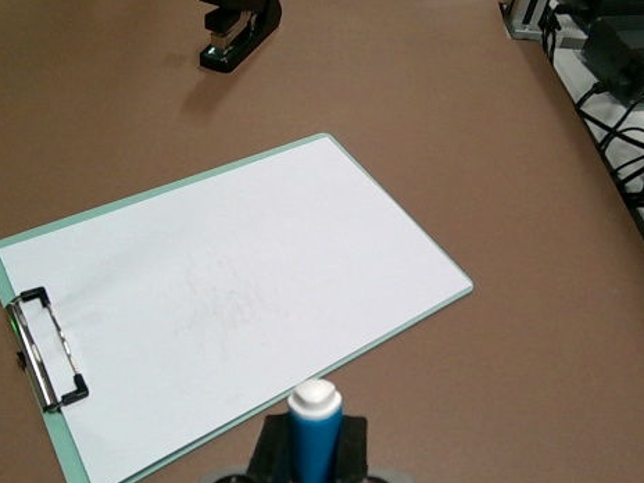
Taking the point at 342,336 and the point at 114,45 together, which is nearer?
the point at 342,336

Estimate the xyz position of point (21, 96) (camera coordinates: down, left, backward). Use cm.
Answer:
(-14.1, 29.2, -54.0)

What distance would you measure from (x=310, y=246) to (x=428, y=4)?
0.485 meters

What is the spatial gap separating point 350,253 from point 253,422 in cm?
15.7

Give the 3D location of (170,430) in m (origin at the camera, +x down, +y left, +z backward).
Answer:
(0.116, 0.093, -0.329)

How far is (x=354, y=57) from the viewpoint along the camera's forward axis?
2.100ft

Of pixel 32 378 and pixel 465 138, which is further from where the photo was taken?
pixel 465 138

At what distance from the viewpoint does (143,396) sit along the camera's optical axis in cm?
34.3

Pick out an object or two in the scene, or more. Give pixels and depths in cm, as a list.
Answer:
- blue marker (314, 475): 14.4 cm
- white clipboard (219, 296): 39.9 cm

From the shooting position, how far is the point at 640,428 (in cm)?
35.4

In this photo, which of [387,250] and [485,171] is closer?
[387,250]

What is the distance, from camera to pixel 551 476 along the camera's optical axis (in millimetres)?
328

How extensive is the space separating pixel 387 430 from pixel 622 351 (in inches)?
7.82

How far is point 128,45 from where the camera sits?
0.617 metres

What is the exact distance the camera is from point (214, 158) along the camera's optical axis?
1.646ft

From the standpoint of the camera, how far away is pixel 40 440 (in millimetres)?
324

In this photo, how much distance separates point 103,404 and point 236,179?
8.73 inches

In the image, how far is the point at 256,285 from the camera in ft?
1.339
